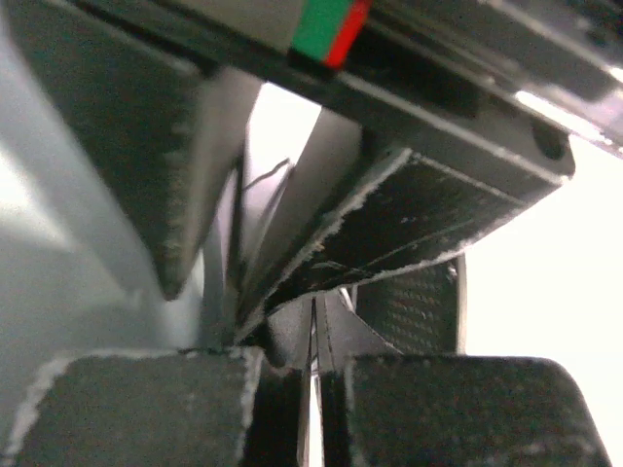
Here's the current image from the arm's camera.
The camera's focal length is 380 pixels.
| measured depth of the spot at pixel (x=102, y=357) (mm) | 34 |
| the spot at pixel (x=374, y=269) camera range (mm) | 69 |
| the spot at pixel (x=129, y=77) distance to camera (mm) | 43 |
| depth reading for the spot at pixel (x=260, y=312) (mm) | 90 |
